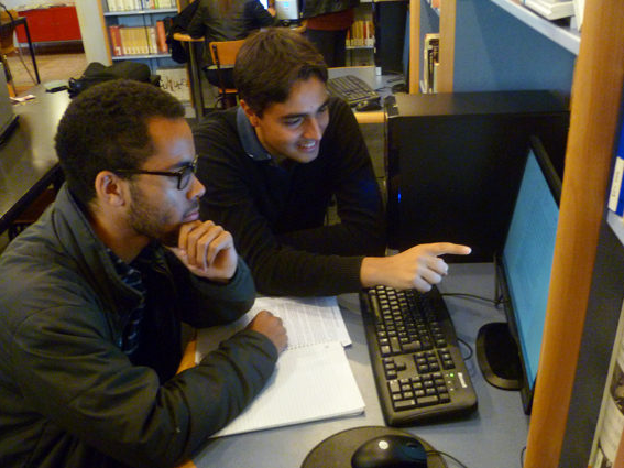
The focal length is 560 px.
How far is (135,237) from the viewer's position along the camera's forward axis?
3.89 ft

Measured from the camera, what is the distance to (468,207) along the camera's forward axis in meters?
1.42

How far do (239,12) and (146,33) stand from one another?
1422mm

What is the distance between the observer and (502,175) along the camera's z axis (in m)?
1.37

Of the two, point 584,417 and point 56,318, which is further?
point 56,318

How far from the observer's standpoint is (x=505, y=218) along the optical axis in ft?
4.66

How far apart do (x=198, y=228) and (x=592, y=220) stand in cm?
83

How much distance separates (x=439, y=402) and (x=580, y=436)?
288 millimetres

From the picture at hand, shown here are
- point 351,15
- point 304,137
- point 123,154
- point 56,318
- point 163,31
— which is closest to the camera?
point 56,318

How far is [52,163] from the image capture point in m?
2.30

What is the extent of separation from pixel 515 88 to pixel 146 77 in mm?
3340

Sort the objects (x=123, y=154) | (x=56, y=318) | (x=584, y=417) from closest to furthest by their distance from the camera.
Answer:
(x=584, y=417), (x=56, y=318), (x=123, y=154)

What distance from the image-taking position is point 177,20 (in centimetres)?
475

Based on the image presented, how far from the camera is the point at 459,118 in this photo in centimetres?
133

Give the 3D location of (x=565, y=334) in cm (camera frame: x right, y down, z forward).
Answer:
(28, 11, 60)

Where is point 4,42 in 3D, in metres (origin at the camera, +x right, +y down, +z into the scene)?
(-3.25, -2.03, 6.02)

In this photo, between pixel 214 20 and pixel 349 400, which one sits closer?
pixel 349 400

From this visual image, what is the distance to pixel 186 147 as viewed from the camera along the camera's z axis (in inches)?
43.4

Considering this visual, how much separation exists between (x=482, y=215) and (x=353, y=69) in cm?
244

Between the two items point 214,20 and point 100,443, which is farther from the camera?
point 214,20

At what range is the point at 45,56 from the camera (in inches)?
347

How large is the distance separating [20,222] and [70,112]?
68.0 inches

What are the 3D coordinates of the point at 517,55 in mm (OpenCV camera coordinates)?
(580, -502, 1550)
